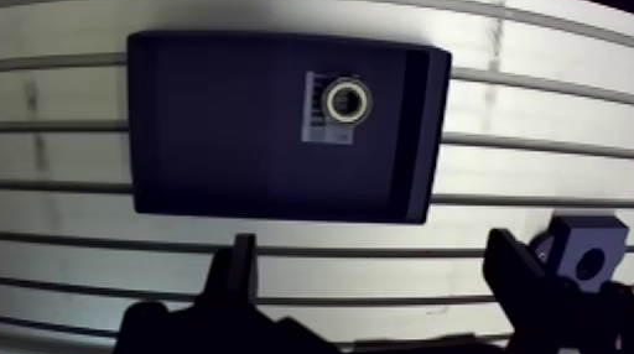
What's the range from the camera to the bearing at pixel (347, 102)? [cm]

Roughly 32.4 cm.

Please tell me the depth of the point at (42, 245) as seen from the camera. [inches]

Roughly 14.0 in.

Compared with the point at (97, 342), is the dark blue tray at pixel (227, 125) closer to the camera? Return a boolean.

True

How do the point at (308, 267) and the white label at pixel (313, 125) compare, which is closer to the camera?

The white label at pixel (313, 125).

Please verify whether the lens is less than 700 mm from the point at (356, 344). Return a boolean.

True

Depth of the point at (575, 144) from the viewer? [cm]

Roughly 36.7 cm.

